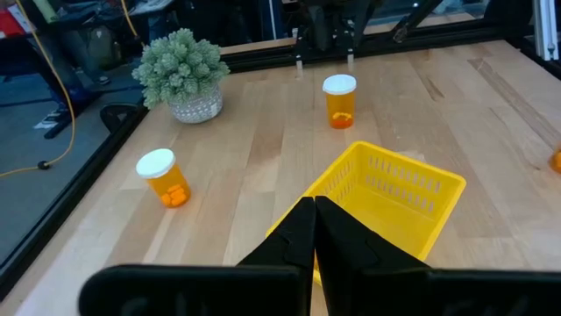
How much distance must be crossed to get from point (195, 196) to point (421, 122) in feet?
1.073

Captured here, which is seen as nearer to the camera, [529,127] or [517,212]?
[517,212]

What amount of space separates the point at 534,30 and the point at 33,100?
3.886 m

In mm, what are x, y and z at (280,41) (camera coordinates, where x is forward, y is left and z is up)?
(727, 8, 306)

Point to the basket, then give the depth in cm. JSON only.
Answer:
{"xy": [385, 197], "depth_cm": 31.1}

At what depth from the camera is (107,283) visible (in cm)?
3.6

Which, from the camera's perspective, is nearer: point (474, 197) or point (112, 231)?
point (474, 197)

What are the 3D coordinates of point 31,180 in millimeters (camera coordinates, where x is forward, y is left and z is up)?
(1872, 1680, -129)

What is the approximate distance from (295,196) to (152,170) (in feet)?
0.547

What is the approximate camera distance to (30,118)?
2.591 metres

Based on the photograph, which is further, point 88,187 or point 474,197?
point 88,187

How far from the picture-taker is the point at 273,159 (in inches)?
15.49

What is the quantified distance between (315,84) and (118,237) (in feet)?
1.306

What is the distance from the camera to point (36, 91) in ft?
10.103

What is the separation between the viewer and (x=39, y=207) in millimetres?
1653

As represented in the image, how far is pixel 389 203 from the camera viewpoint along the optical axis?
0.306 m

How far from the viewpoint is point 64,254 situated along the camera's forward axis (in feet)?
1.066

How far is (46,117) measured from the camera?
8.386 feet
